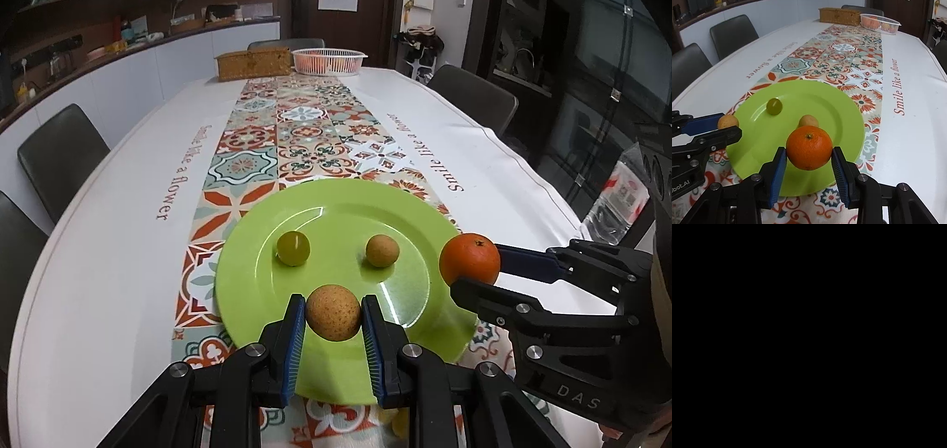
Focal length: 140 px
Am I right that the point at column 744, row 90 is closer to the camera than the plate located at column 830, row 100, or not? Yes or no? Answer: No
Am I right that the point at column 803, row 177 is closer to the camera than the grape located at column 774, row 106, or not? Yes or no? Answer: Yes
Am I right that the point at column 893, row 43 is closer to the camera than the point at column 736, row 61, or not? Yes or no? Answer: No
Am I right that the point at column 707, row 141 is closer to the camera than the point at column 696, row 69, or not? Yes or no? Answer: Yes
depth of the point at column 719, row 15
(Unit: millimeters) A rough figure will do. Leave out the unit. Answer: 725
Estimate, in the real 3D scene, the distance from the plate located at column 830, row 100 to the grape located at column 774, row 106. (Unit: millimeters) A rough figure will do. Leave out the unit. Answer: 98
